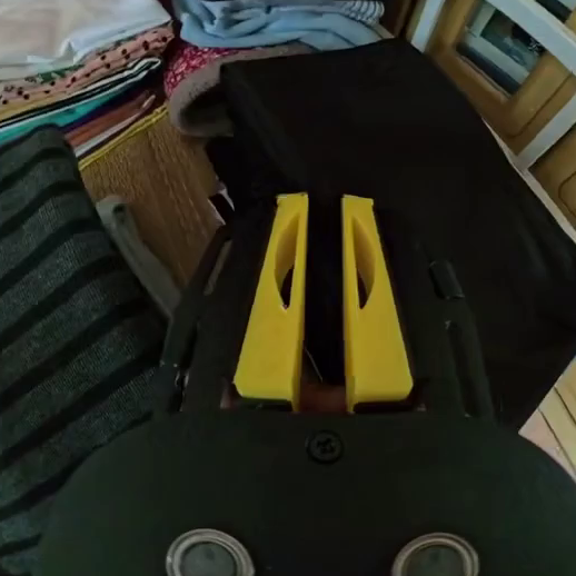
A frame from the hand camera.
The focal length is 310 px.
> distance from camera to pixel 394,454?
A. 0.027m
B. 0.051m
B. 0.051m
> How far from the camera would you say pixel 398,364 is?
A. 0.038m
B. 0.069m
B. 0.069m
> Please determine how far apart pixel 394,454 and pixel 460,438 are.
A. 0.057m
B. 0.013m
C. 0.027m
B. 0.013m
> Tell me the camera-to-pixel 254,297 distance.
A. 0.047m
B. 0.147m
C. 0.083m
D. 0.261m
C. 0.083m
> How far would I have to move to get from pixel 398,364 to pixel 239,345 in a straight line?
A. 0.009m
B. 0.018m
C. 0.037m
C. 0.037m
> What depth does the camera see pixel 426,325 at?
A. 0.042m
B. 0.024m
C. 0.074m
C. 0.074m
